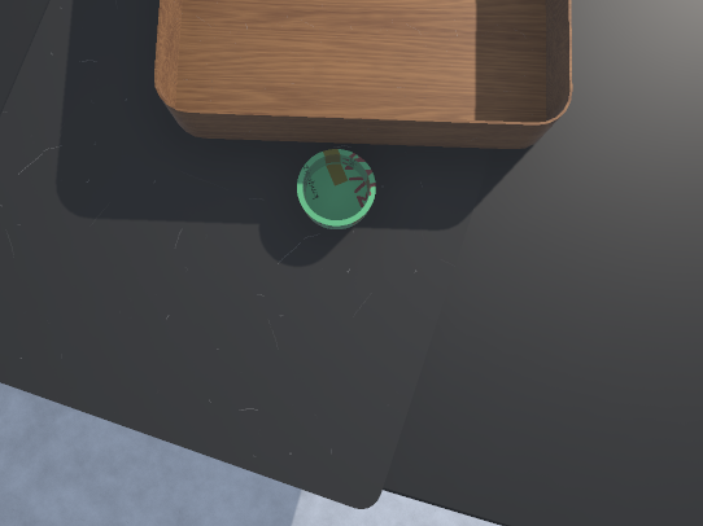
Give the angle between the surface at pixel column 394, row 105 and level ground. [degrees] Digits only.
0
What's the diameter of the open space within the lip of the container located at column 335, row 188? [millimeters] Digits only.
46
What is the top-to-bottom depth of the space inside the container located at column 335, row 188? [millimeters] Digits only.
20
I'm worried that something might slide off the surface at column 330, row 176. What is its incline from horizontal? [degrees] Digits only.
0
